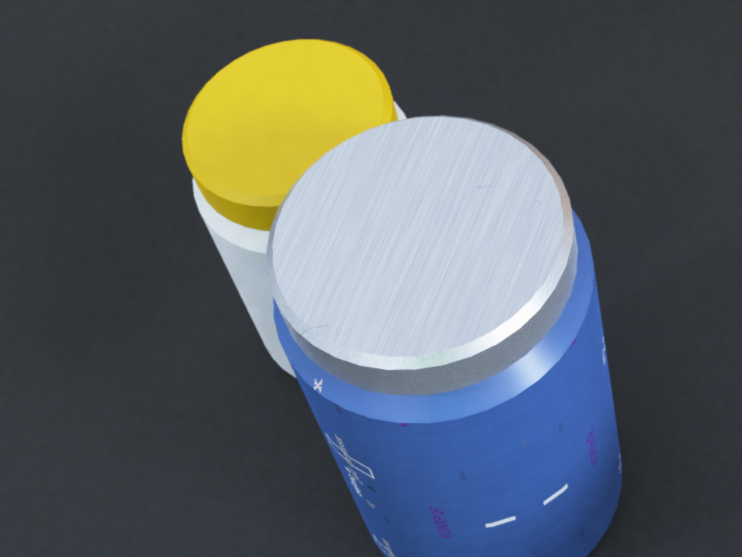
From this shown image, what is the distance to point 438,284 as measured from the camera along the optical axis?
32.7cm

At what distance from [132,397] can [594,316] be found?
18.5cm

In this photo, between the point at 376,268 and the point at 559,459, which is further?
the point at 559,459

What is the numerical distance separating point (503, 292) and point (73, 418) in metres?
0.204

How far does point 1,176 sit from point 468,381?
10.87 inches

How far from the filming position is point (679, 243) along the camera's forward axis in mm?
471

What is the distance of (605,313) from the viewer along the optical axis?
462 mm

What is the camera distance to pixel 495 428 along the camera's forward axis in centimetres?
33.7

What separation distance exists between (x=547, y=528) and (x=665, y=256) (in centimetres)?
11.9

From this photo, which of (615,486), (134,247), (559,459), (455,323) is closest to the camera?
(455,323)

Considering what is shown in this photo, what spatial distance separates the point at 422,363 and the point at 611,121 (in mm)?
210

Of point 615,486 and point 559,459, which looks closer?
point 559,459

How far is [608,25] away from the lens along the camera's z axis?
0.528 m

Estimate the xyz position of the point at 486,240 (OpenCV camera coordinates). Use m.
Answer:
(0.025, -0.008, 0.331)

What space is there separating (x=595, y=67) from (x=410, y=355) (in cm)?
22.9

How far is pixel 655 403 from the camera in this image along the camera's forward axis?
0.441 metres

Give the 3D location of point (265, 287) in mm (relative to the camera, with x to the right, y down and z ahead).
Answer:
(-29, 2, 419)

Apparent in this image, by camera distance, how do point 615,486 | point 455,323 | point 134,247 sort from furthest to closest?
point 134,247
point 615,486
point 455,323

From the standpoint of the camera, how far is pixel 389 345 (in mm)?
320

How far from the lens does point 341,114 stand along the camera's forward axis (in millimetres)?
398

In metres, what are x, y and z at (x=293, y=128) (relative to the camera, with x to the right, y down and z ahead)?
(-0.021, -0.040, 0.399)

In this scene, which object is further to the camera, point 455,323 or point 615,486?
point 615,486

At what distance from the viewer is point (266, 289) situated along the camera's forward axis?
0.420m
